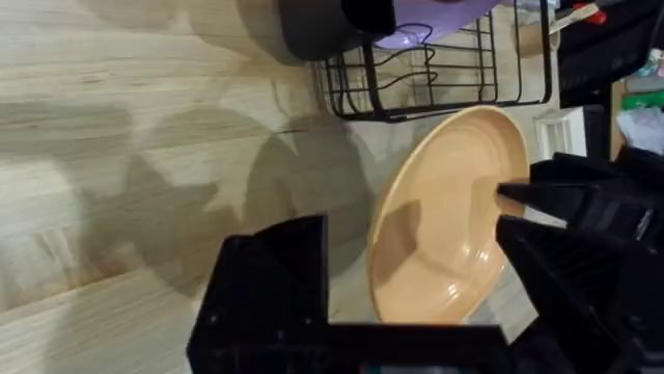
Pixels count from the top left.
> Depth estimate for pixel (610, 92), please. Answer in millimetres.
1710mm.
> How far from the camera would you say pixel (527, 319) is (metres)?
0.761m.
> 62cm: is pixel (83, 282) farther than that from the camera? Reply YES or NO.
NO.
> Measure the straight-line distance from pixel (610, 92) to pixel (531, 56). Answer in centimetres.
135.7cm.
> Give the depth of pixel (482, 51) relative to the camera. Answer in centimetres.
63.1cm.
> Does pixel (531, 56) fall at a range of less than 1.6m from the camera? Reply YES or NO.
YES.
